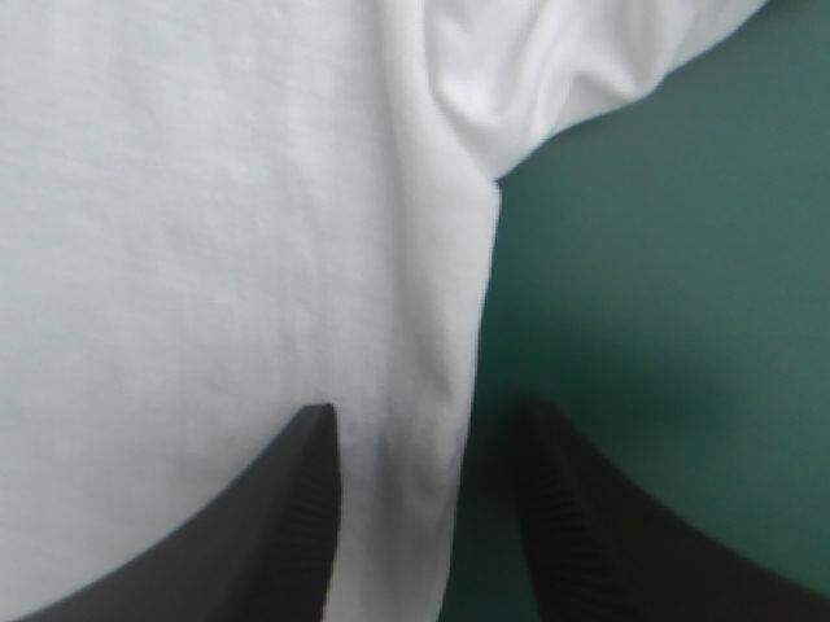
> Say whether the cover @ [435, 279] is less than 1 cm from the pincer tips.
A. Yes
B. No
B. No
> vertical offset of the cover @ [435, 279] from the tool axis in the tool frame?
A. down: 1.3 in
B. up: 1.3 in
B. up: 1.3 in
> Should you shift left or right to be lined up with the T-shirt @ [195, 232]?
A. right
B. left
B. left
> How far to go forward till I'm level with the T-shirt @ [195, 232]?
0.4 in.
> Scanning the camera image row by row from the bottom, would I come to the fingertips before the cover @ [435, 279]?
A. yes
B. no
A. yes
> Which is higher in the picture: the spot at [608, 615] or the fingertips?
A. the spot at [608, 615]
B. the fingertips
B. the fingertips
